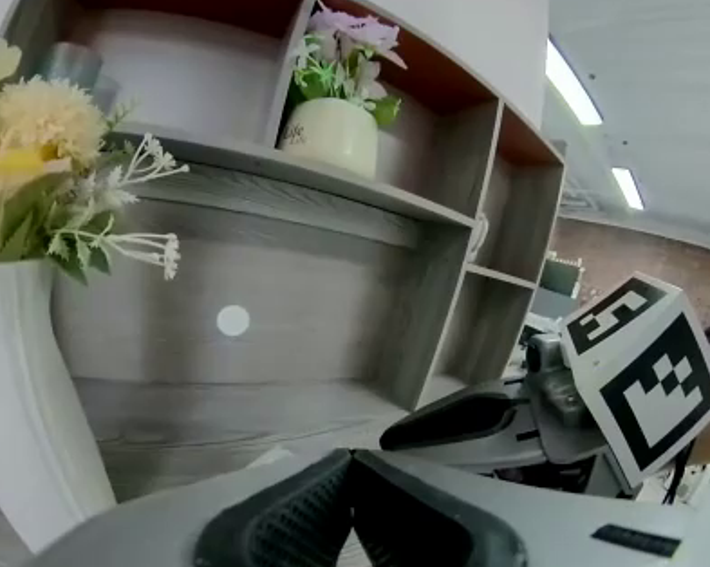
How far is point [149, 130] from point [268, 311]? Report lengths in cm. approx 29.6 centimeters
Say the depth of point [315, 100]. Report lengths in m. Its depth is about 0.281 meters.
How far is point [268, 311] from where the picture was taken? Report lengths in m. Close to 0.422 meters.
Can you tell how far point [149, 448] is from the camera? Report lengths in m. It's roughly 0.237 meters from the lens.
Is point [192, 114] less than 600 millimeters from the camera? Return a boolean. True
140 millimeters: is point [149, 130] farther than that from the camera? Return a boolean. True
